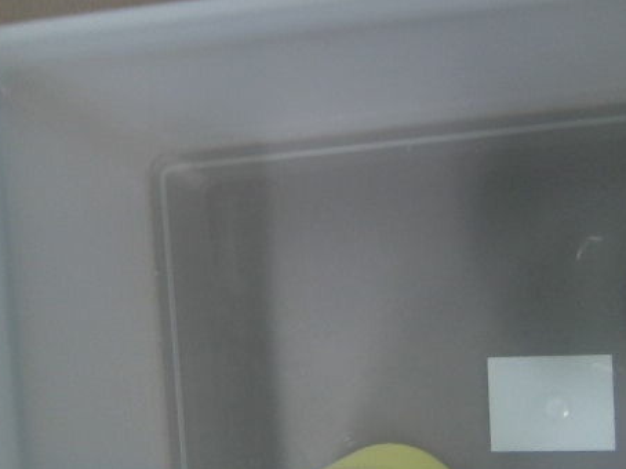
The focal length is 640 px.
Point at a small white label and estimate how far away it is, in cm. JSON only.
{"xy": [550, 403], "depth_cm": 23.7}
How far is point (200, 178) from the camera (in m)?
0.25
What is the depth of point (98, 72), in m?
0.17
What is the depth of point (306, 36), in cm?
16.1
